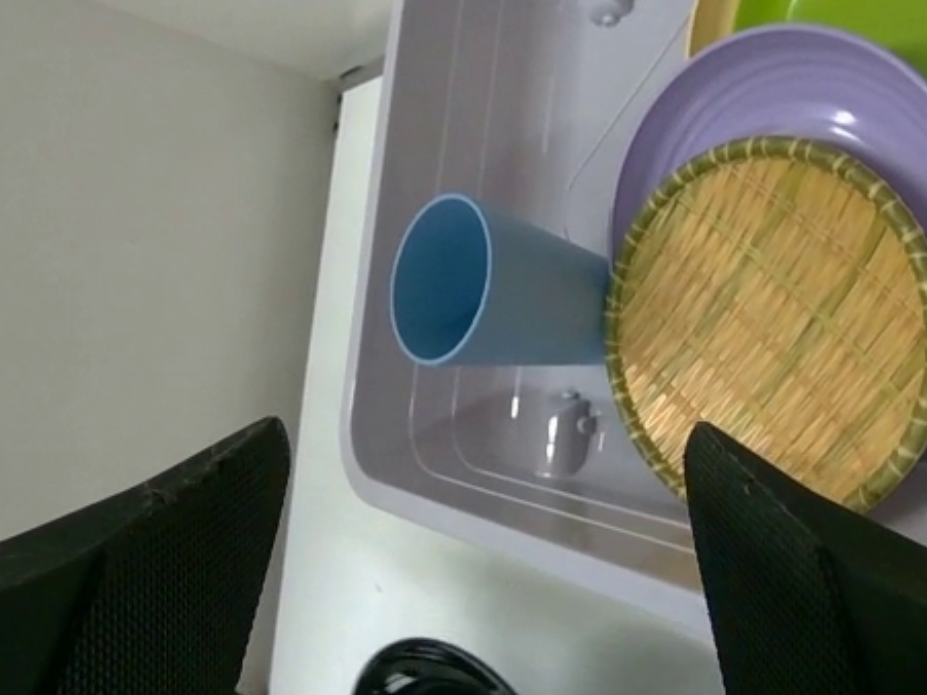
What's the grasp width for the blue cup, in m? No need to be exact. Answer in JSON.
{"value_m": 0.08}
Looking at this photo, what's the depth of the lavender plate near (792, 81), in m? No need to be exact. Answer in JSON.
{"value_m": 0.34}
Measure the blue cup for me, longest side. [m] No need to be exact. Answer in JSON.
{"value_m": 0.12}
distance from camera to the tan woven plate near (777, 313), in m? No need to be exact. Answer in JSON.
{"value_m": 0.36}
